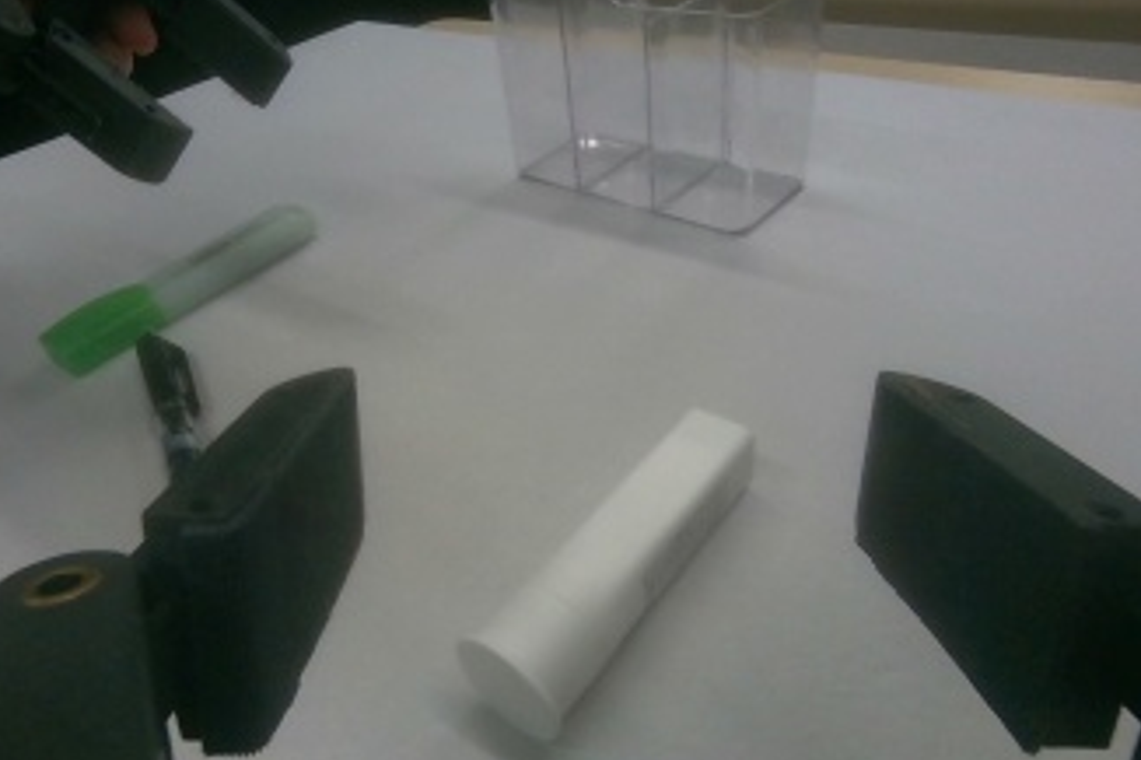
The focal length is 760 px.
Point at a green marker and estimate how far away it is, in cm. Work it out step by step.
Position in the image: (138, 309)
Edge pixels: (54, 357), (305, 210)
Apparent size = √((305 − 54)² + (357 − 210)²) = 291 px
True size ≈ 11.9 cm
Distance from the camera = focal length × true size ÷ apparent size = 760 × 11.9 ÷ 291 = 31.1 cm
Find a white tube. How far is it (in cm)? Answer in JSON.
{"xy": [533, 656], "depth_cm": 14.9}
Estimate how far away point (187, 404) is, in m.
0.256
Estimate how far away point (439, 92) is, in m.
0.495
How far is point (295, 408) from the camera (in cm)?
8.6
